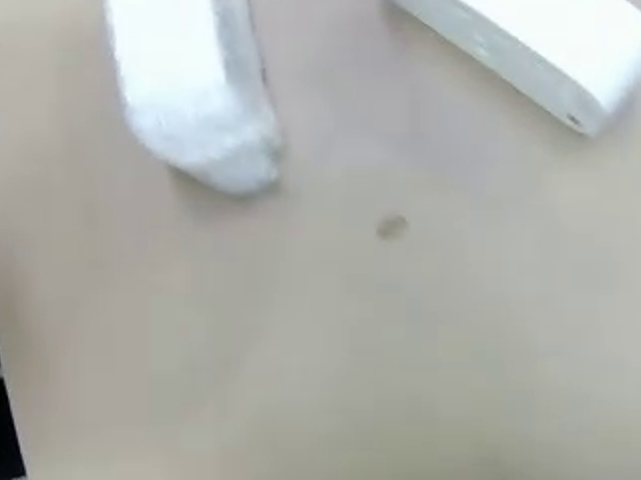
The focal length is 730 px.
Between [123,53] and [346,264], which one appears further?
[346,264]

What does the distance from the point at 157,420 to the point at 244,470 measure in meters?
0.055

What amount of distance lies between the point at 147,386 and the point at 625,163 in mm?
280

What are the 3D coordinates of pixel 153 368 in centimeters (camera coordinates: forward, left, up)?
(38.3, 9.1, -6.9)

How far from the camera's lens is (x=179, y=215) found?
38.9 cm

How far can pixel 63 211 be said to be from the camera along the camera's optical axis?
15.85 inches

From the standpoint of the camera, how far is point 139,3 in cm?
31.9

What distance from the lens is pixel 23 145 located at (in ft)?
1.354

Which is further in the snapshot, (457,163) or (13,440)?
(13,440)

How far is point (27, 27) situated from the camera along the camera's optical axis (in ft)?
1.384

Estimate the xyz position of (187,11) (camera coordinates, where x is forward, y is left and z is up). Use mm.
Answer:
(318, 59, 105)

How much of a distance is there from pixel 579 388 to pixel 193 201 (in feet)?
0.734

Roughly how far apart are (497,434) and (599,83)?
0.177 meters

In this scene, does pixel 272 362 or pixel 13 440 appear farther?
pixel 13 440

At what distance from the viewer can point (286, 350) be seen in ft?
1.218

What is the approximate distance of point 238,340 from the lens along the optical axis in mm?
376

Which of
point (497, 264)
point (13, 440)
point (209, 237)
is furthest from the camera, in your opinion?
point (13, 440)

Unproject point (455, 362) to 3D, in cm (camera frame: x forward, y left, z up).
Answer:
(35.5, -6.7, -6.0)

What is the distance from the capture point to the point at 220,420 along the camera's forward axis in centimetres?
37.3

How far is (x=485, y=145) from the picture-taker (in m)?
0.364

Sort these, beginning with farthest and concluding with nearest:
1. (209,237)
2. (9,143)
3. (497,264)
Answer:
(9,143), (209,237), (497,264)

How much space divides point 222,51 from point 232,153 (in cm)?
4.7

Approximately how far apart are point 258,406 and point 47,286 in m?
0.143
